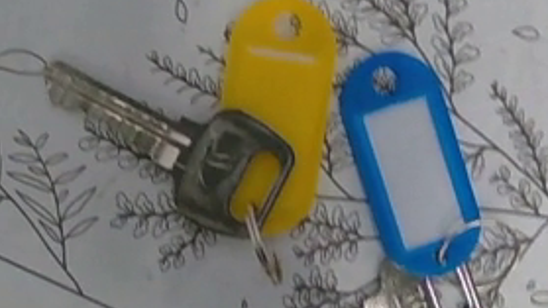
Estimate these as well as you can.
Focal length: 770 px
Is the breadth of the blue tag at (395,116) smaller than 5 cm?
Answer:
Yes.
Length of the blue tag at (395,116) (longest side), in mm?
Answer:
48 mm.
